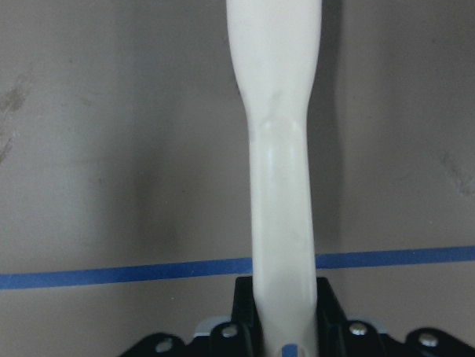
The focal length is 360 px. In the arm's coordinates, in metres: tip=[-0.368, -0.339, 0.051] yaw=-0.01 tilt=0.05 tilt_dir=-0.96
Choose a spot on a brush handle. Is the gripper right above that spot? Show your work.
Brush handle: at (279, 138)
Where the gripper would land: (281, 302)
Error right in the picture ≈ -0.001 m
Error up in the picture ≈ 0.072 m
Picture right, in the arm's axes = (cos(yaw), sin(yaw)) = (cos(-0.01), sin(-0.01)) = (1.000, -0.010)
Picture up, in the arm's axes = (-sin(yaw), cos(yaw)) = (0.010, 1.000)
Move = error right × picture right + error up × picture up = -0.001 × (1.000, -0.010) + 0.072 × (0.010, 1.000) = (0.000, 0.072) m
New position = tip + move = (-0.368, -0.339) + (0.000, 0.072) = (-0.368, -0.267) m
Distance to move = √(0.000² + 0.072²) = 0.072 m
Lined up (within 0.02 m)? 0.072 ≥ 0.02, so no
